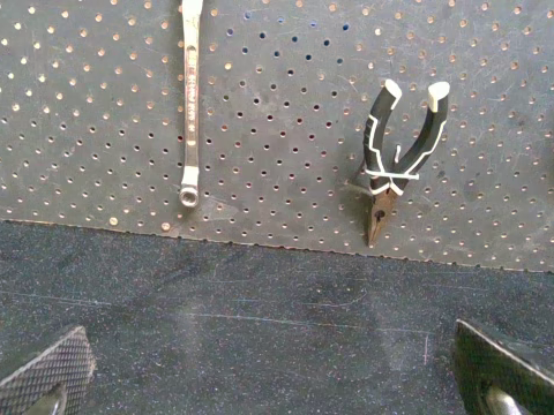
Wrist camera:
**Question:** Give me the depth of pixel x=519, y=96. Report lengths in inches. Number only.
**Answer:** 12.6

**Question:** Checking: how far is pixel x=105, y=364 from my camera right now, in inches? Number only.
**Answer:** 9.7

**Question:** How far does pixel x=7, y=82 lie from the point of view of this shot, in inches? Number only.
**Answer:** 12.0

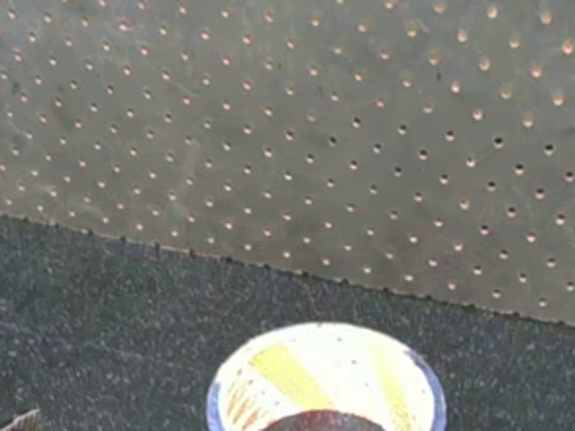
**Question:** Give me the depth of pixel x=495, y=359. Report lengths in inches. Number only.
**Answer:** 13.2

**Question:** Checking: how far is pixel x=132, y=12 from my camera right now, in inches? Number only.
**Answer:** 14.9

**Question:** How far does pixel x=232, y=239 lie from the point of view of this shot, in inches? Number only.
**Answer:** 16.4

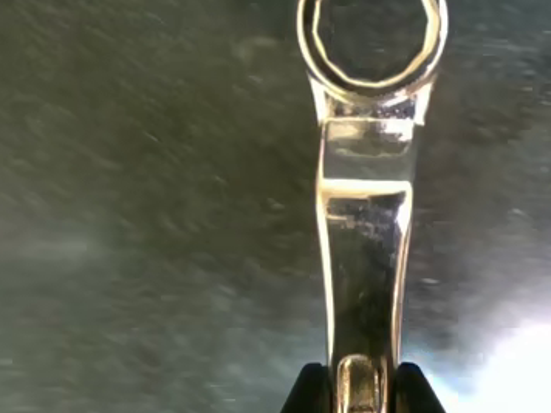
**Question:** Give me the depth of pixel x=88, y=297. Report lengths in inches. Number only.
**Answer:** 10.6

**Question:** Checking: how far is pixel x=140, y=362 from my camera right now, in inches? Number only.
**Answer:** 10.2

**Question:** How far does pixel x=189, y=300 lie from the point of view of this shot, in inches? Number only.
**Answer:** 10.0

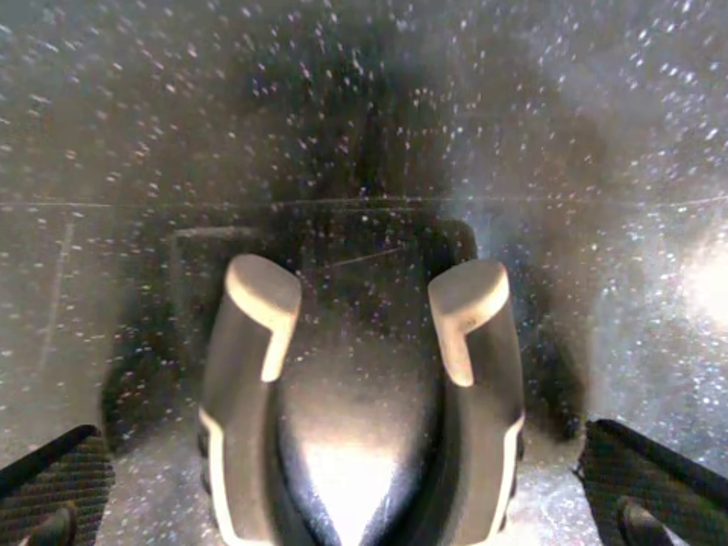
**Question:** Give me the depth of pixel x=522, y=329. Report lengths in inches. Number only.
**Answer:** 3.8

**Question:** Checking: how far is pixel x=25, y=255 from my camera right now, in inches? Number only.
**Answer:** 3.3

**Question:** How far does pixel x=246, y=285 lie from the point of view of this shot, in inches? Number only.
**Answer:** 3.1

